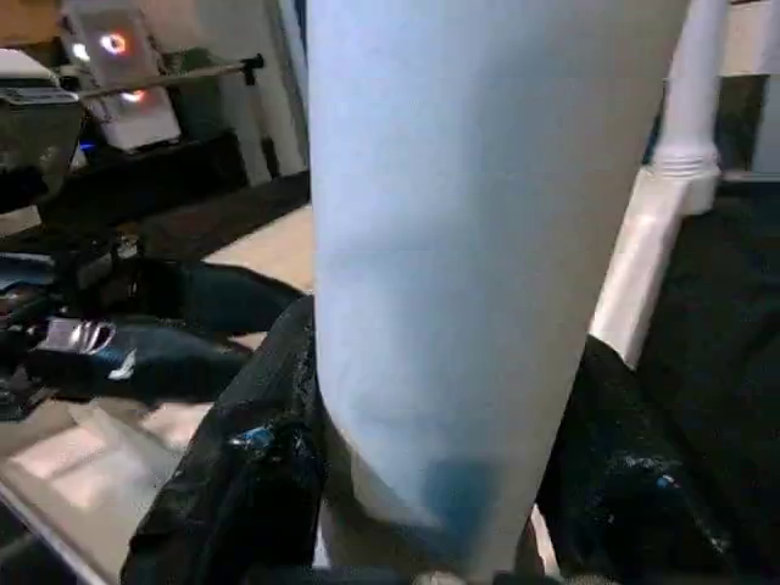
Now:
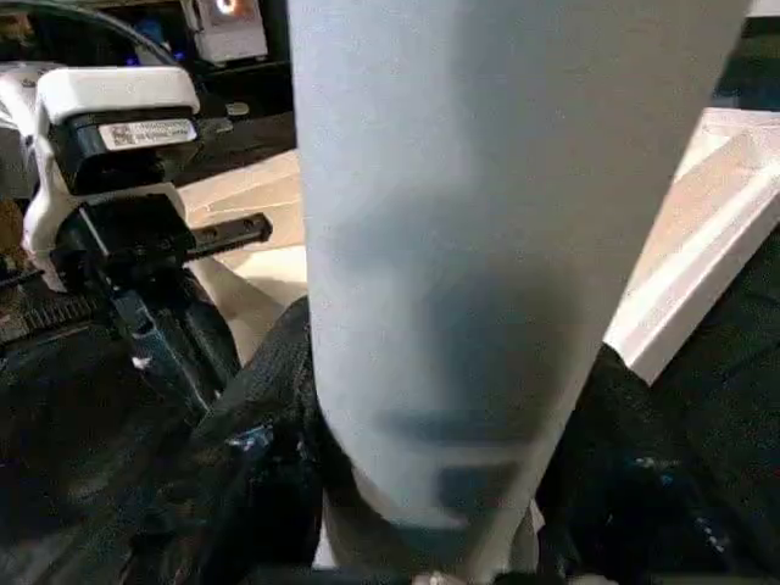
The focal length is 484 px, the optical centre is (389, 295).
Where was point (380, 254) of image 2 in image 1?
moved
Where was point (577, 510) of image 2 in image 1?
on the gripper
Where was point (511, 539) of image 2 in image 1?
on the gripper
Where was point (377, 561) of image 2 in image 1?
on the gripper
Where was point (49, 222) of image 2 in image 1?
out of view
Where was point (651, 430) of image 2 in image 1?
on the gripper
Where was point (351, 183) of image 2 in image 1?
moved
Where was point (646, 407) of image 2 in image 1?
on the gripper
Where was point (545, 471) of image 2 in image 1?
on the gripper
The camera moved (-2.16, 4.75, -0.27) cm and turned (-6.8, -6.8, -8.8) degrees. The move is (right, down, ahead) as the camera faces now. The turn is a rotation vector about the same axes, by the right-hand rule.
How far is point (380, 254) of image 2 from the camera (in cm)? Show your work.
Same point in image 1: it moved, so can't triangulate
Estimated depth ≈ 5.2 cm
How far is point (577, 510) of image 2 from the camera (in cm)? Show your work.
Same point in image 1: it moves with the camera, so can't triangulate
Estimated depth ≈ 6.9 cm
